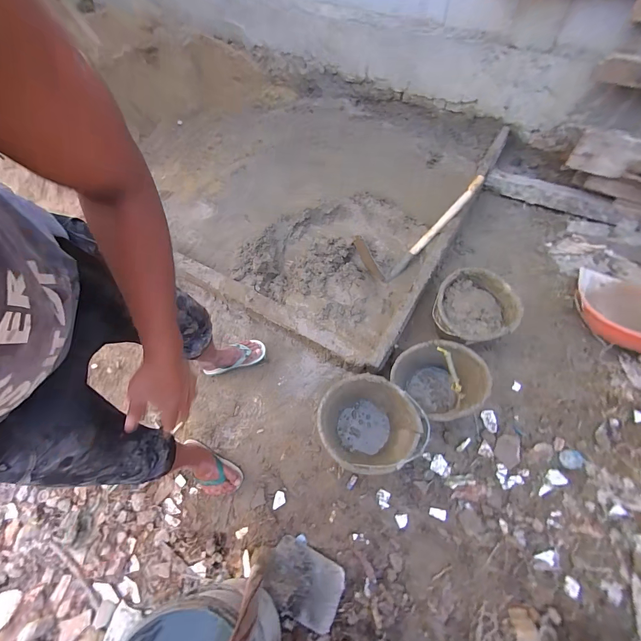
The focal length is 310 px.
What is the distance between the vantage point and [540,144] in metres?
1.816

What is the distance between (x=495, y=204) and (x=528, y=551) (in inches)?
63.01

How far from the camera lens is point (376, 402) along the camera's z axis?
1.113 meters

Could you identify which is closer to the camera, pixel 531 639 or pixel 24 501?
pixel 531 639

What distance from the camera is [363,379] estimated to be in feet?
3.222

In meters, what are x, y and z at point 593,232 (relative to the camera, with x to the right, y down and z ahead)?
(1.356, -0.436, 1.516)

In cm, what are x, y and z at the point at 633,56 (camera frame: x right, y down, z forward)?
(138.5, -117.0, 135.4)

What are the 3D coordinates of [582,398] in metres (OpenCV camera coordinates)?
(0.981, 0.294, 1.142)

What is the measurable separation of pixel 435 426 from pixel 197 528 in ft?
2.897

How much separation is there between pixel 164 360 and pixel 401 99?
2.375 meters

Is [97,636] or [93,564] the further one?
[93,564]

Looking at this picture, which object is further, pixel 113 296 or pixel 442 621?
pixel 442 621

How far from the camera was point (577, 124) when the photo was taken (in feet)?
5.460

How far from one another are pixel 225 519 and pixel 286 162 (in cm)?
203.7

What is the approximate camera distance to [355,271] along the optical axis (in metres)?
1.381

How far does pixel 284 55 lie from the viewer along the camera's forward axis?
2.217m

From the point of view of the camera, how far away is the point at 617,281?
4.510 ft

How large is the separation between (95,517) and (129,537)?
0.142 meters

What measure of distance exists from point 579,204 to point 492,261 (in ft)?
1.797

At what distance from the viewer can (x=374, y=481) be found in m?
1.037

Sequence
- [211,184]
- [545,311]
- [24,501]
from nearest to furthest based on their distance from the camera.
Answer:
[24,501], [545,311], [211,184]

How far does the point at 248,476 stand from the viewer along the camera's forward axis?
1.068 m

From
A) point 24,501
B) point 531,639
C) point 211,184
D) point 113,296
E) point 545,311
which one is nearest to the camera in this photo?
point 113,296
